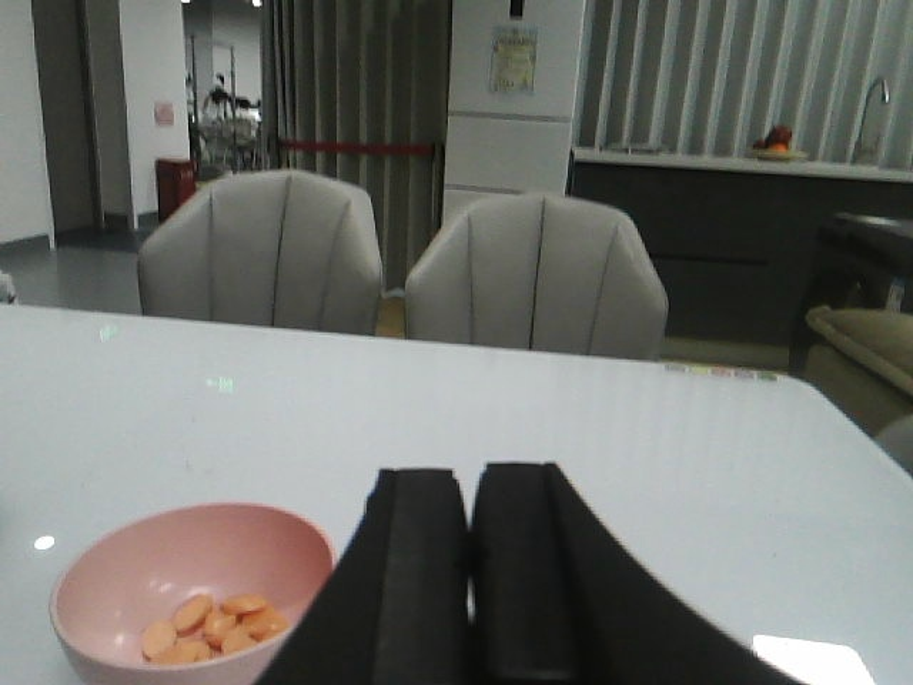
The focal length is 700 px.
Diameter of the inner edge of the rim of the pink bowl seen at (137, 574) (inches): 4.9
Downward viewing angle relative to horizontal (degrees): 17
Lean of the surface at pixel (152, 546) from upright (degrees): 23
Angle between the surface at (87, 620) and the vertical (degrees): 22
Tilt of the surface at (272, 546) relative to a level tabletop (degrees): 65
